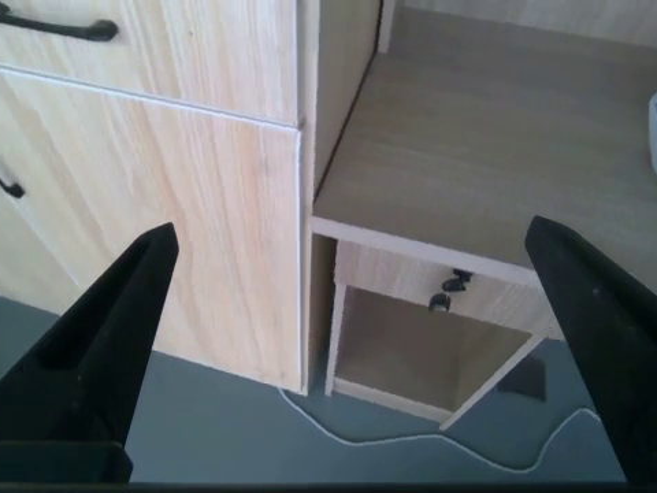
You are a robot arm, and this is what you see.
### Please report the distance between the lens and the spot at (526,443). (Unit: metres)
1.053 metres

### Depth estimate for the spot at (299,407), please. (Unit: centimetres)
106.3 centimetres

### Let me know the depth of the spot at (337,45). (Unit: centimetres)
42.3 centimetres

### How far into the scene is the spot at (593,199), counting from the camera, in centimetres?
53.1 centimetres

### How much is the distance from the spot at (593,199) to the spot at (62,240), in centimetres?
76.6 centimetres

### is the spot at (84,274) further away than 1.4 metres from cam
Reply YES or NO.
NO

